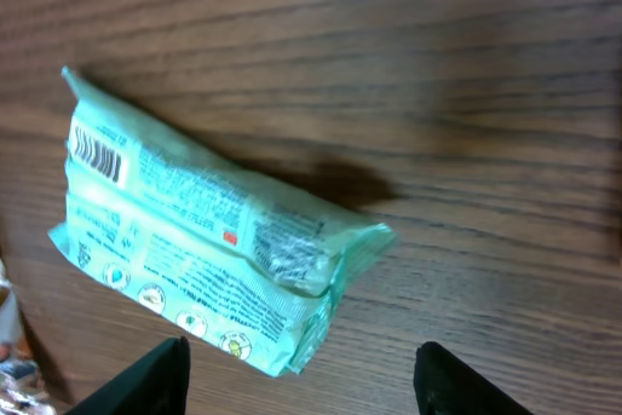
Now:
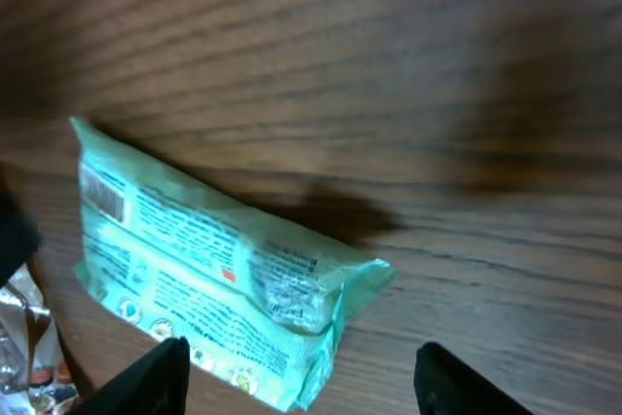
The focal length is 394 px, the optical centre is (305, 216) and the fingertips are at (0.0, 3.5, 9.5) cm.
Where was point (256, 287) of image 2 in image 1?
[260, 248]
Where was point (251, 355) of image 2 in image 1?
[245, 320]
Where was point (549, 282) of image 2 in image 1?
[531, 250]
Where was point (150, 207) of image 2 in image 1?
[153, 165]
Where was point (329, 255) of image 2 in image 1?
[336, 219]
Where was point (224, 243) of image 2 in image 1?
[231, 204]
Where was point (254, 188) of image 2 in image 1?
[259, 154]
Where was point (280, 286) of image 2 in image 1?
[285, 247]
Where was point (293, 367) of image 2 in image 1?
[289, 330]
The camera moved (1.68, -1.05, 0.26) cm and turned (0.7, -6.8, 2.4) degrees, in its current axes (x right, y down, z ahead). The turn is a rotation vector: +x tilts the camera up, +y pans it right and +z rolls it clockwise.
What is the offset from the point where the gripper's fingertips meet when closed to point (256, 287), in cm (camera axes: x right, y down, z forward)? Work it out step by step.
Same point in image 1: (260, 248)
Lens distortion: small
Without the rotation = (260, 248) rotated by (-0.7, 6.8, -2.4) degrees = (308, 254)
Parallax in x = 308 - 256 = 52 px
Pixels from centre = 308 - 305 = 3 px
Depth = (focal length * move right - pixels from centre * move ahead) / parallax = (394 * 1.68 - 3 * 0.26) / 52 = (661.92 - 0.78) / 52 = 661.14 / 52 = 12.7 cm
Right of the camera = (x - centre x) * depth / focal length = (256 - 305) * 12.7 / 394 = -1.6 cm
Down from the camera = (y - centre y) * depth / focal length = (287 - 216) * 12.7 / 394 = 2.3 cm
From the fingertips = (right, down, depth) - fingertips = (-1.6, 2.3, 12.7) - (0.0, 3.5, 9.5) = (-1.6, -1.2, 3.2) cm
Between the fingers? no
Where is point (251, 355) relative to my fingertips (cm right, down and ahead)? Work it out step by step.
Same point in image 1: (245, 320)
Lens distortion: small
Without the rotation = (245, 320) rotated by (-0.7, 6.8, -2.4) degrees = (297, 326)
Parallax in x = 297 - 251 = 46 px
Pixels from centre = 297 - 305 = -8 px
Depth = (focal length * move right - pixels from centre * move ahead) / parallax = (394 * 1.68 - (-8) * 0.26) / 46 = (661.92 - (-2.08)) / 46 = 664 / 46 = 14.4 cm
Right of the camera = (x - centre x) * depth / focal length = (251 - 305) * 14.4 / 394 = -2.0 cm
Down from the camera = (y - centre y) * depth / focal length = (355 - 216) * 14.4 / 394 = 5.1 cm
From the fingertips = (right, down, depth) - fingertips = (-2.0, 5.1, 14.4) - (0.0, 3.5, 9.5) = (-2.0, 1.6, 4.9) cm
Between the fingers? no
